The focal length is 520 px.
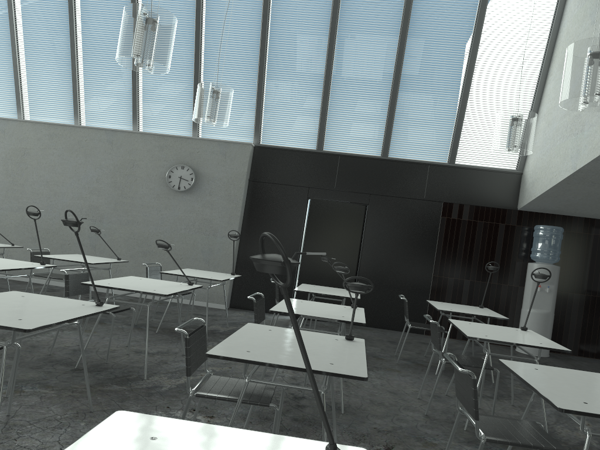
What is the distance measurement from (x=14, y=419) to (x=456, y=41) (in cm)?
685

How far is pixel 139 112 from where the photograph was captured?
27.0 ft

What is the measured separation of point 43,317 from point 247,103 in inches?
231

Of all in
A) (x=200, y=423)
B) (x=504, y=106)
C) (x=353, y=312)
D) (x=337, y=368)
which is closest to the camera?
(x=200, y=423)

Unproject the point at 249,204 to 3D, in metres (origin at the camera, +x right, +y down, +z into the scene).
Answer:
(-0.77, -0.32, 8.03)

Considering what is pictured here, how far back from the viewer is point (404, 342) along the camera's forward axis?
550cm

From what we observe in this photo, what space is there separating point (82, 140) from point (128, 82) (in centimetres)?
115

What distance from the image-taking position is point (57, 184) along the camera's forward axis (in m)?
8.15

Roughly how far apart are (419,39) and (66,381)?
6.21 m

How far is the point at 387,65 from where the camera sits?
7.50 meters

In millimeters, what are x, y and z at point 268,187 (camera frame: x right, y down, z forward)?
(-483, -583, 8011)

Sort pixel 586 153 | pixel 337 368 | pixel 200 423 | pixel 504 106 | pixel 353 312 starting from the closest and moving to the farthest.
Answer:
pixel 200 423
pixel 337 368
pixel 353 312
pixel 586 153
pixel 504 106

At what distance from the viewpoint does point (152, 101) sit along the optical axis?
815cm

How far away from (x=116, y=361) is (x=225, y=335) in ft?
5.69

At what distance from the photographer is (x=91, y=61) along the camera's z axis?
26.6 feet

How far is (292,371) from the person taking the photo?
4.69 metres

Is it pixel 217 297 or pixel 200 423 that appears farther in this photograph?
pixel 217 297

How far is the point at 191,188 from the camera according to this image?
7.92 metres

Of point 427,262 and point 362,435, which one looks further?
point 427,262

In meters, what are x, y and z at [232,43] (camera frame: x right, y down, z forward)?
(-1.01, -2.71, 7.74)

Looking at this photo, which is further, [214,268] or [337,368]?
[214,268]

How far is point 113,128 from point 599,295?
7.64m

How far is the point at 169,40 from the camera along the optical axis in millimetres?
3580
